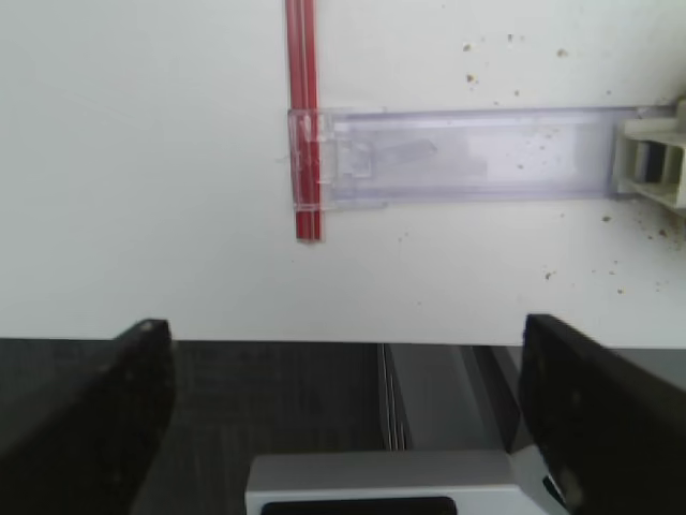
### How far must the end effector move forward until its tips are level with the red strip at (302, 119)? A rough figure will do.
approx. 0.10 m

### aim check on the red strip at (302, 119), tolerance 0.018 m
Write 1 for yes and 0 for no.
0

